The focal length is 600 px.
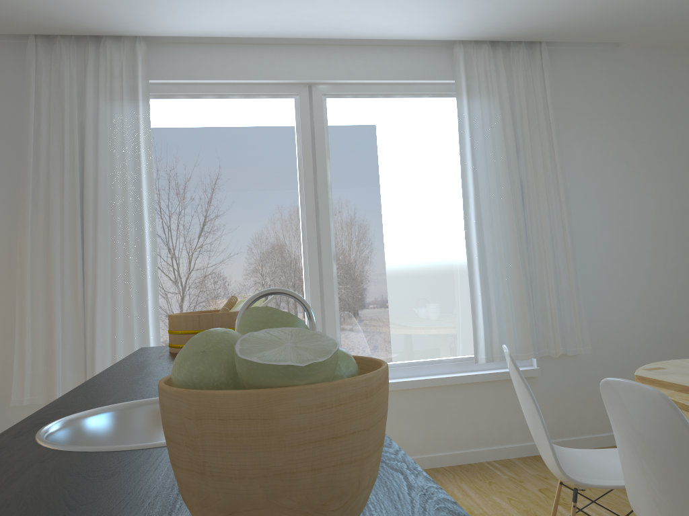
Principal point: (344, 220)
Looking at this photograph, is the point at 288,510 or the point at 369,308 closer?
the point at 288,510

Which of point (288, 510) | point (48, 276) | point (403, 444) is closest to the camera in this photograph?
point (288, 510)

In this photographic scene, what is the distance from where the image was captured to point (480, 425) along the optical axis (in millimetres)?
3747

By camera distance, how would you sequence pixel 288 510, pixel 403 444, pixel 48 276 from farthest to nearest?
pixel 403 444, pixel 48 276, pixel 288 510

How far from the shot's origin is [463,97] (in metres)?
3.93

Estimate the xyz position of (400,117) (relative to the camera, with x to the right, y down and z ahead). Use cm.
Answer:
(37, -69, 398)

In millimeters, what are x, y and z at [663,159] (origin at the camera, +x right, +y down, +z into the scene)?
(2250, -430, 4197)

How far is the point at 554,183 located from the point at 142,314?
2.73m

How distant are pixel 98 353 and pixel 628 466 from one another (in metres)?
2.73

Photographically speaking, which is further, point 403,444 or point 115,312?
point 403,444

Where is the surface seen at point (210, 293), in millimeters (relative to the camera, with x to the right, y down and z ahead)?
(-816, 445, 3637)

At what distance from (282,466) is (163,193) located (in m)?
3.40

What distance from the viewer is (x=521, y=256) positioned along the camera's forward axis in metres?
3.81

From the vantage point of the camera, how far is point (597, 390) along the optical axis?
391 cm

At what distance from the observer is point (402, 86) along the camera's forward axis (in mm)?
3976

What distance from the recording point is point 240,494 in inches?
17.5

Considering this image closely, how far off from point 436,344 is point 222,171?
176 cm

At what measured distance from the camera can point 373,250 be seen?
385cm

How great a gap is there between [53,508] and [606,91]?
170 inches

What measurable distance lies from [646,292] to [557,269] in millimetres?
708

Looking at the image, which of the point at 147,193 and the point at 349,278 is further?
the point at 349,278

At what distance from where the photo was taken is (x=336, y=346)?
483mm

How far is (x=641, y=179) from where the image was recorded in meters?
4.15
